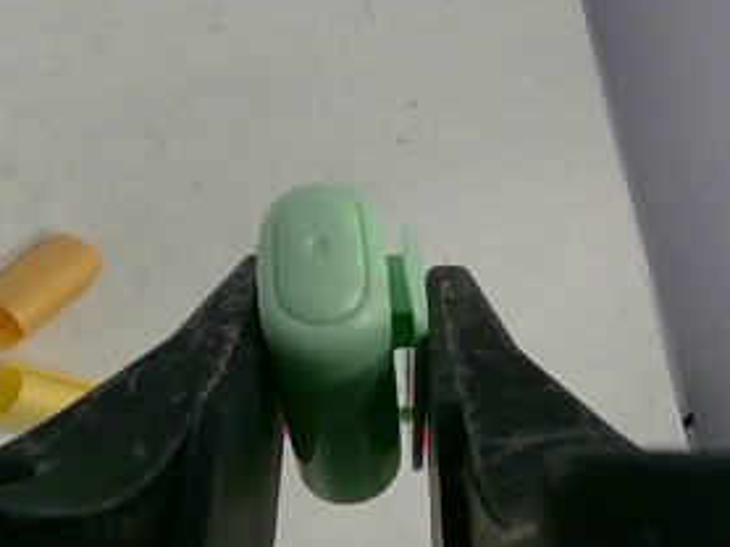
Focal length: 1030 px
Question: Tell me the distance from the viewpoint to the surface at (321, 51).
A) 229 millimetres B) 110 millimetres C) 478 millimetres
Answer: C

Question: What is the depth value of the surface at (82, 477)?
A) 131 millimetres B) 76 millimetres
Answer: B

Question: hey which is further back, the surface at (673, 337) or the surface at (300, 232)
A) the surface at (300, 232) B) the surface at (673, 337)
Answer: B

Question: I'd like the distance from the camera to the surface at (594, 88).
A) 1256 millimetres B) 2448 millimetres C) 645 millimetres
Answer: C

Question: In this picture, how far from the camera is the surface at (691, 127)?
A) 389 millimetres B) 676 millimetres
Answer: B

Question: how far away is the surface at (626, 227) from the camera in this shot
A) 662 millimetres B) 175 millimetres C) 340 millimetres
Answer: A

